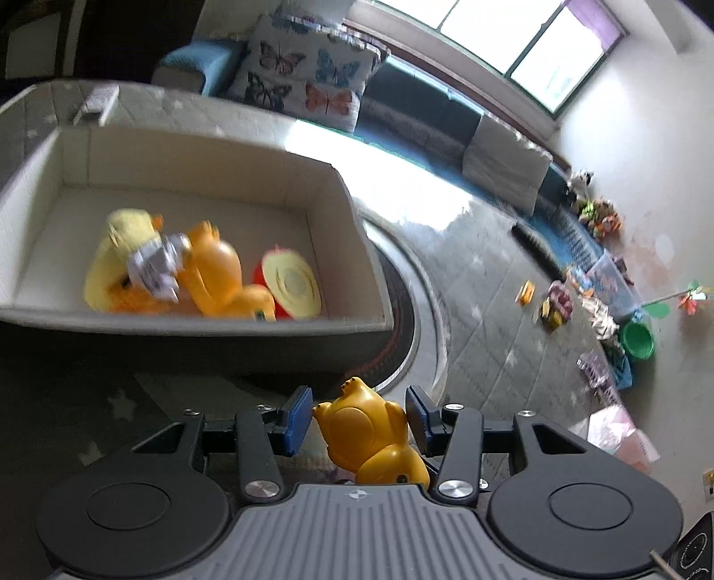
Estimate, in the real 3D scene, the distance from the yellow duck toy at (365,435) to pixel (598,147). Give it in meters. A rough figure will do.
2.90 meters.
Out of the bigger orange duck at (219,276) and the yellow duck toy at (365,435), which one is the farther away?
The bigger orange duck.
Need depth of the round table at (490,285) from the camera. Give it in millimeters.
443 millimeters.
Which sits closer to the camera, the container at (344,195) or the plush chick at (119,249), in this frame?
The plush chick.
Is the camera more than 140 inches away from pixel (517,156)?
No.
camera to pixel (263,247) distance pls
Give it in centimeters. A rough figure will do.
29 centimeters.
